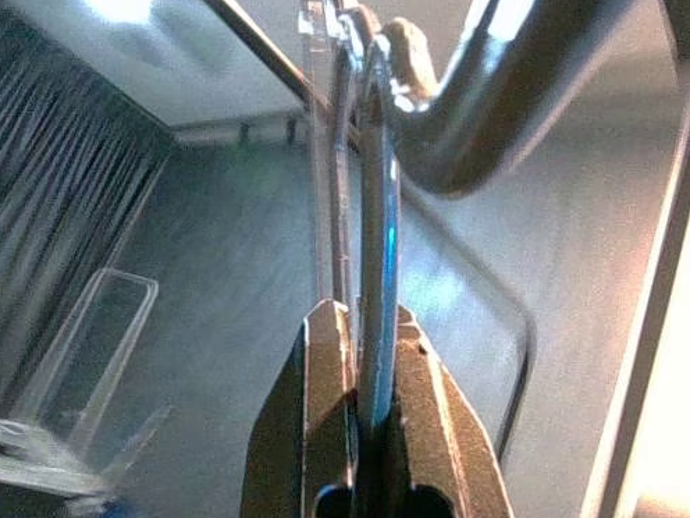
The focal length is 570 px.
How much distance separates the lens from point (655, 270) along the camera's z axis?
87.9cm

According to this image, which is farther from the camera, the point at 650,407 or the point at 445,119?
the point at 650,407

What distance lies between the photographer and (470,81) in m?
0.062

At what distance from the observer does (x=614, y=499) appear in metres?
0.826

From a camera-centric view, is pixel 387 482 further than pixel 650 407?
No

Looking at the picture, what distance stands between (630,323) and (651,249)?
11.9cm

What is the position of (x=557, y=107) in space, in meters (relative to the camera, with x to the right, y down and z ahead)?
(0.024, -0.017, 0.065)

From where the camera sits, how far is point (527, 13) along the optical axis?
0.060m

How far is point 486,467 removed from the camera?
0.069 m

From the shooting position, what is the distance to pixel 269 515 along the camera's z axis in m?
0.066

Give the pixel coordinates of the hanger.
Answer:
[373, 213]

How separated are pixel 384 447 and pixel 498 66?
4.8cm

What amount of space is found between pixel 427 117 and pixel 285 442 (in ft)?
0.140

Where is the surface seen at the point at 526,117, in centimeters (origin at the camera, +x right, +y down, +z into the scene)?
(2.0, -1.5, 6.3)

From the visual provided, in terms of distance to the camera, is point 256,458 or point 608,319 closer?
point 256,458

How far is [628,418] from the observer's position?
0.842m

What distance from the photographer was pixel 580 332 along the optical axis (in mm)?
894
